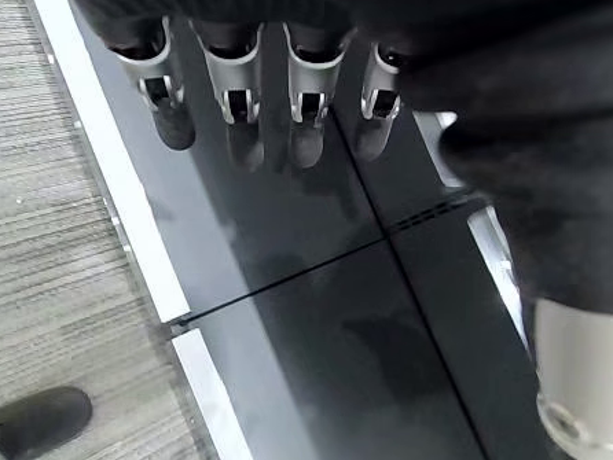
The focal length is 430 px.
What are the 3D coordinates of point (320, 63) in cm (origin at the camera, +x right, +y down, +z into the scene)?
(0.5, -5.6, 14.8)

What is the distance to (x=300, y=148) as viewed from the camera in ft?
0.641

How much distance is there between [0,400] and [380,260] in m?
0.471

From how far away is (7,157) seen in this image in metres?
0.518

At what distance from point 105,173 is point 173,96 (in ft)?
1.068

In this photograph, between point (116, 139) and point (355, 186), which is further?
point (355, 186)

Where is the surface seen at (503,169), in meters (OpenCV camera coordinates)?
(0.029, -0.009, 0.064)

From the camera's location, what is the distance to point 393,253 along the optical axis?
0.593 m

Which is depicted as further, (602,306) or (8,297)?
(8,297)

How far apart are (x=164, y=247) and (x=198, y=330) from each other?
92 millimetres

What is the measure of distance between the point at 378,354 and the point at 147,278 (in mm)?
295

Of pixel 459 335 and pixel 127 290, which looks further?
pixel 459 335

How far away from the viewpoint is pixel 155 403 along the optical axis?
0.523 meters

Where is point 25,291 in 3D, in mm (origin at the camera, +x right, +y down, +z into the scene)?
(-327, 72, 487)

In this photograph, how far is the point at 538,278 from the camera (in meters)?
0.071

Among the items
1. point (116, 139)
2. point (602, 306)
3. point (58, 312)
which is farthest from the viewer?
point (58, 312)

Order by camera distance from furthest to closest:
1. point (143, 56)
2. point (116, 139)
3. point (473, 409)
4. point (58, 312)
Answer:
point (473, 409)
point (58, 312)
point (116, 139)
point (143, 56)

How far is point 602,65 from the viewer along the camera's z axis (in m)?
0.050

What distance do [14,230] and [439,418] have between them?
22.66 inches

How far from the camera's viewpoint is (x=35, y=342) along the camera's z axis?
1.571 feet

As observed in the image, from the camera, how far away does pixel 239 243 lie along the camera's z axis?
483mm

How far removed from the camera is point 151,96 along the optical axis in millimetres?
142

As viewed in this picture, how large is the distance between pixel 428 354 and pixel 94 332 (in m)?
0.427
